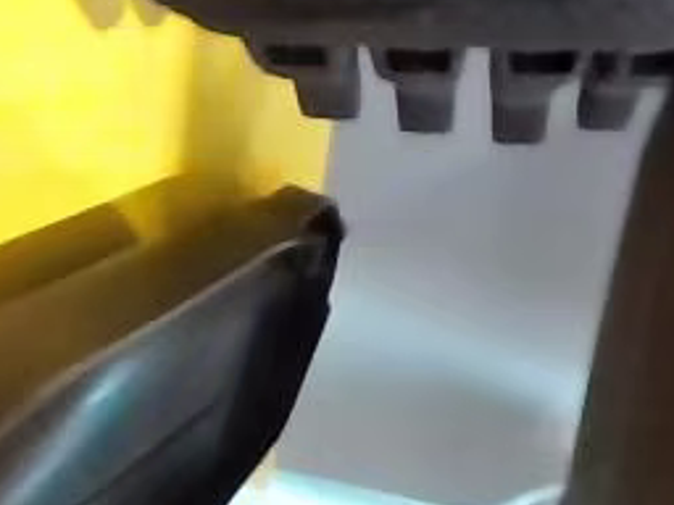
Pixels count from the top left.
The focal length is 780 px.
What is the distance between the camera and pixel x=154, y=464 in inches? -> about 4.1 inches
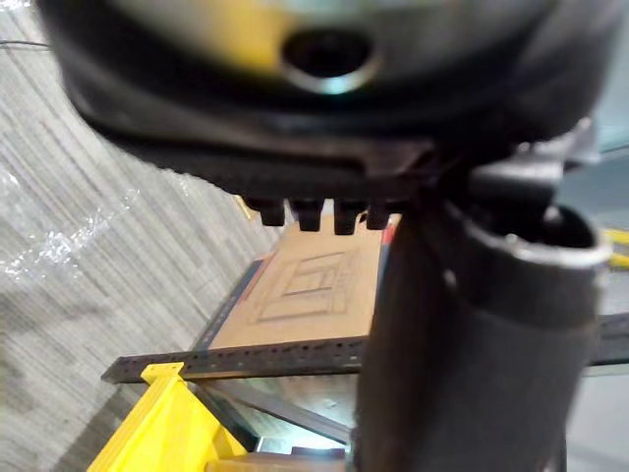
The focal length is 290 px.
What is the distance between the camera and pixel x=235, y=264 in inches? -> about 44.7 inches
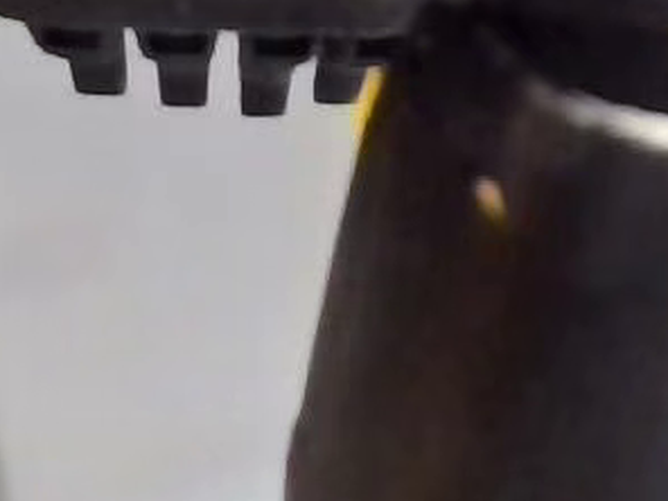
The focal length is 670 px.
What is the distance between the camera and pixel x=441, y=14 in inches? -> about 2.3 inches
